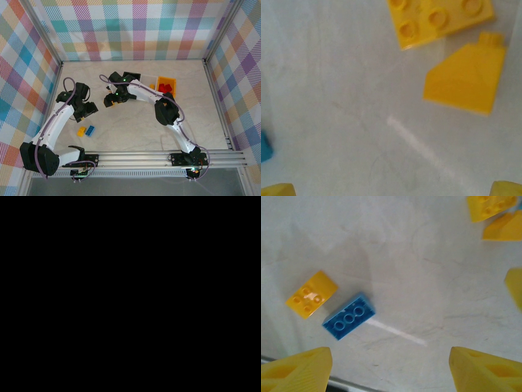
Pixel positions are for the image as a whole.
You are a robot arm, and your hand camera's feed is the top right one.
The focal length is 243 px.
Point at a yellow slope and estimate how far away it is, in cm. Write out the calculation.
Location: (464, 75)
Endpoints: (455, 107), (471, 43)
Size in the image = √((471 - 455)² + (107 - 43)²) = 66 px
True size ≈ 2.8 cm
Depth = focal length × true size / size in the image = 243 × 2.8 / 66 = 10.3 cm
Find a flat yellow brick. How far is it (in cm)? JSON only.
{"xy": [440, 1], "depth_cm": 11.3}
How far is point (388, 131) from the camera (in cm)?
16.8
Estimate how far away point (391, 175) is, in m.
0.175
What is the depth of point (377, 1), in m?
0.150
